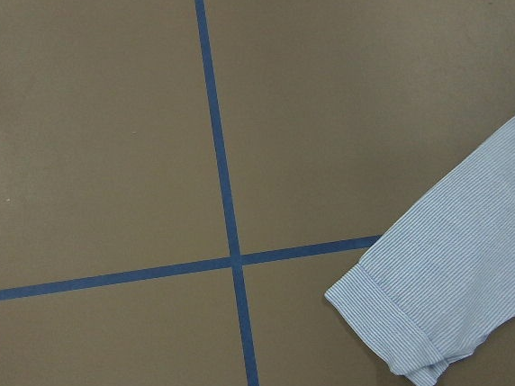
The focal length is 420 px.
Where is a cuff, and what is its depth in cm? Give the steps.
Location: (390, 333)
Edges: (370, 347), (405, 314)
Span in the image = √((405 − 370)² + (347 − 314)²) = 48 px
True span ≈ 4.3 cm
Depth = focal length × true span ÷ span in the image = 420 × 4.3 ÷ 48 = 37.6 cm
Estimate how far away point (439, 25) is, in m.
0.45
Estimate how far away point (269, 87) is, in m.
0.44
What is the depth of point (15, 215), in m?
0.42
